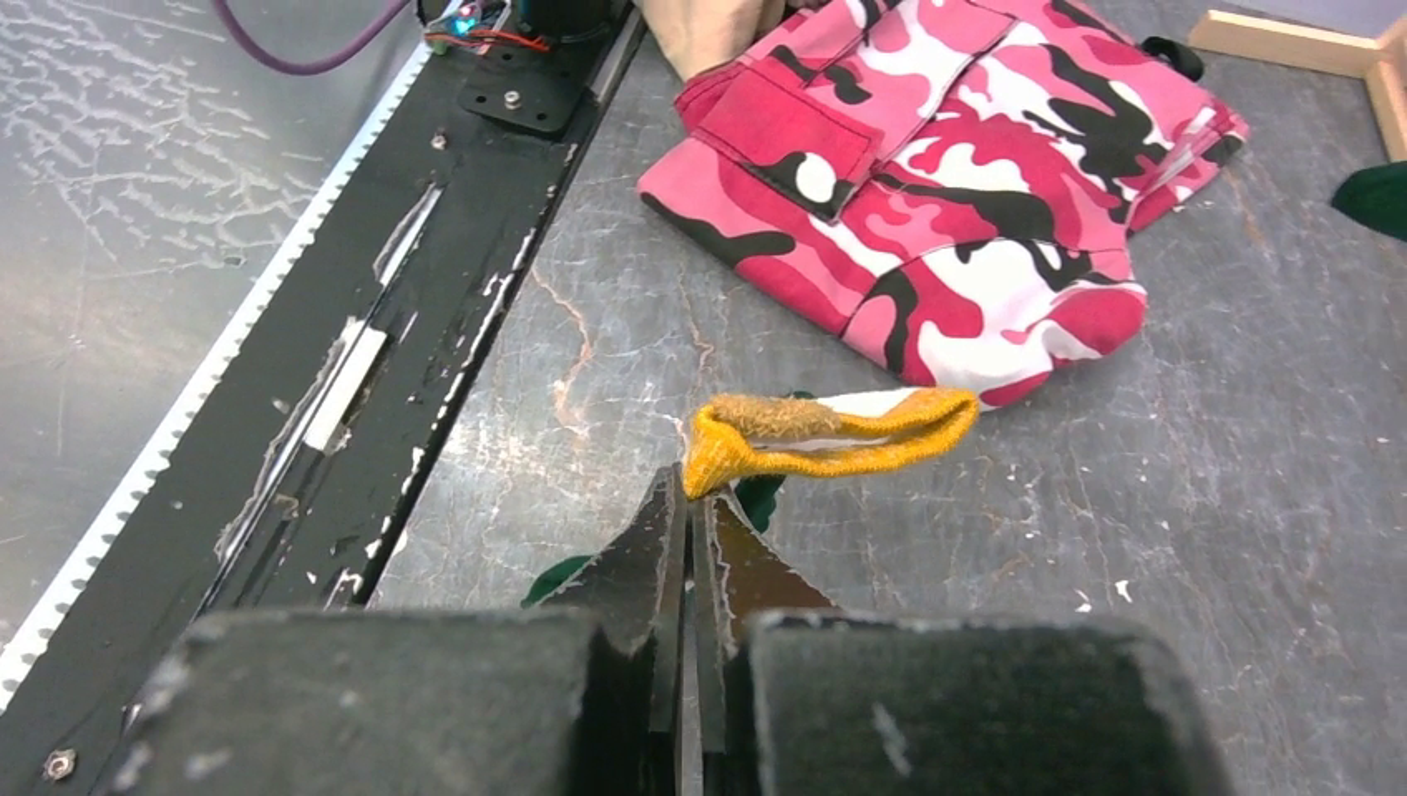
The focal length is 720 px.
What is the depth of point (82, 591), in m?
0.319
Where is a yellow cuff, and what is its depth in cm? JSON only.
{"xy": [759, 435], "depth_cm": 12.4}
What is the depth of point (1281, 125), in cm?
51.1
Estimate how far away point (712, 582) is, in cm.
8.9
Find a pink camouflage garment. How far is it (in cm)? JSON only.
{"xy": [929, 156], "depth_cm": 42.4}
